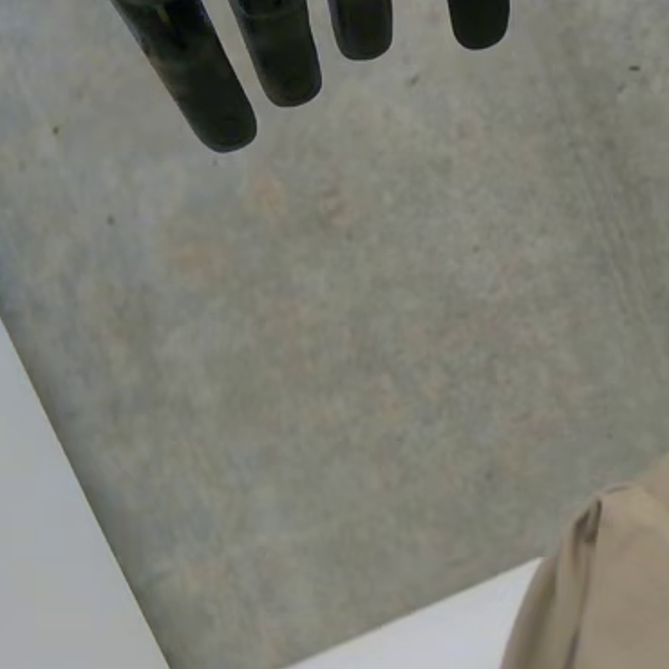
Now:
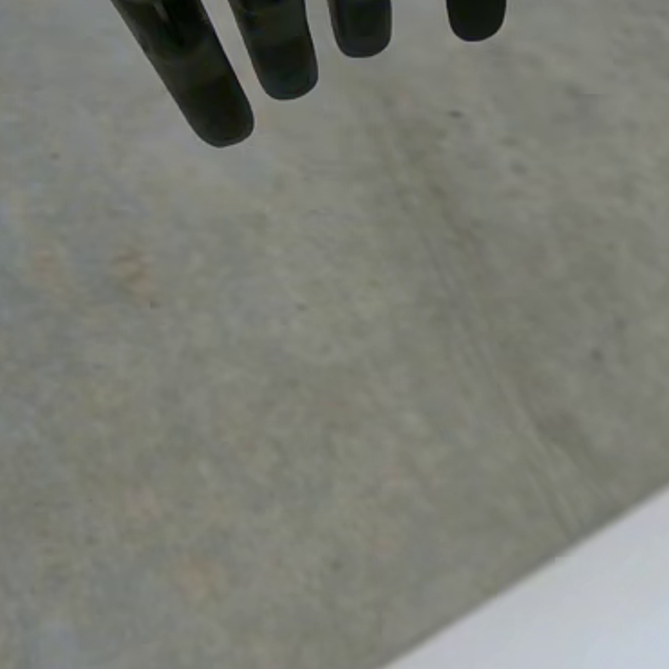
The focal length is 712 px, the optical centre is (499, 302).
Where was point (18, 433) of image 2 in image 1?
[239, 337]
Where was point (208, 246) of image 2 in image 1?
[399, 186]
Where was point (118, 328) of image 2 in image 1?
[320, 255]
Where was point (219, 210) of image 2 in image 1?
[410, 153]
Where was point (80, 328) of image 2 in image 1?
[289, 252]
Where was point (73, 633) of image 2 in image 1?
[278, 502]
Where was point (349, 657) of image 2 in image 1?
[494, 551]
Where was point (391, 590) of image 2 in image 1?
[534, 501]
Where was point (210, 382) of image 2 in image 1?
[394, 308]
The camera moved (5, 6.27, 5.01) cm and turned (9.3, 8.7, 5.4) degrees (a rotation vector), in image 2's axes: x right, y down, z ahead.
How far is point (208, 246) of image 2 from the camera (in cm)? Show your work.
In image 1: (399, 186)
Lens distortion: small
With the camera's turn undone = (399, 186) rotated by (-9.3, -8.7, -5.4) degrees = (282, 316)
Parallax in x = 282 - 208 = 74 px
Pixels from centre = 282 - 499 = -217 px
Depth = (focal length × move right - pixels from centre × move ahead) / parallax = (712 × 5 - (-217) × 5.01) / 74 = (3560 - (-1087.17)) / 74 = 4647.17 / 74 = 62.8 cm
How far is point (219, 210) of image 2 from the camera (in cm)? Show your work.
In image 1: (410, 153)
Lens distortion: small
With the camera's turn undone = (410, 153) rotated by (-9.3, -8.7, -5.4) degrees = (292, 282)
Parallax in x = 292 - 219 = 73 px
Pixels from centre = 292 - 499 = -207 px
Depth = (focal length × move right - pixels from centre × move ahead) / parallax = (712 × 5 - (-207) × 5.01) / 73 = (3560 - (-1037.07)) / 73 = 4597.07 / 73 = 63.0 cm
